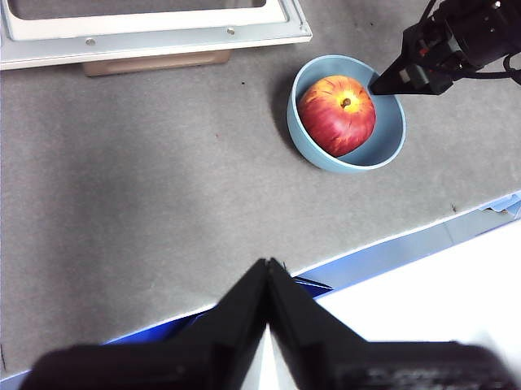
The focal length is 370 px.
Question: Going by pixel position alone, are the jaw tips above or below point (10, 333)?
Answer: above

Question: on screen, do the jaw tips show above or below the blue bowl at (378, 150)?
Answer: below

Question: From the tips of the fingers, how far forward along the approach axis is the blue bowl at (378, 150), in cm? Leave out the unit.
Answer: 24.6

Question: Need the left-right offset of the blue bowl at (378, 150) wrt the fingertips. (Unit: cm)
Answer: right by 10.8

